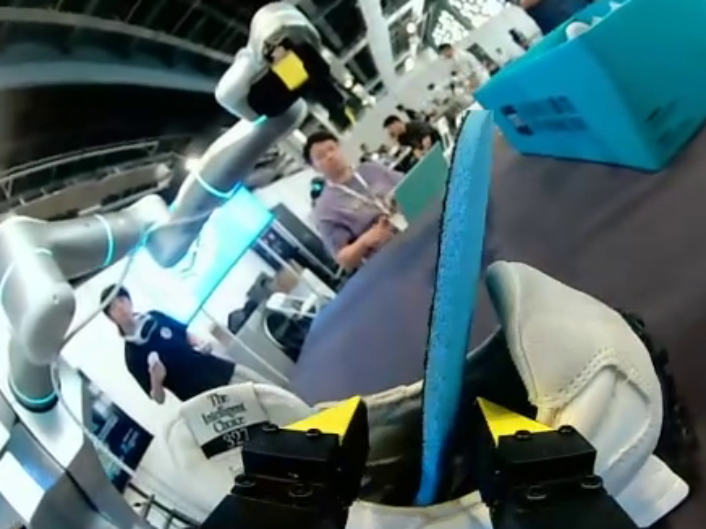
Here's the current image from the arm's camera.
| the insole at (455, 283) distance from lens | 0.09 metres |
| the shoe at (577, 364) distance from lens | 0.08 metres |
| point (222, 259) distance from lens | 2.28 metres |
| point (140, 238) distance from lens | 0.64 metres |
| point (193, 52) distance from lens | 4.79 metres |
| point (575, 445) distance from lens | 0.06 metres |
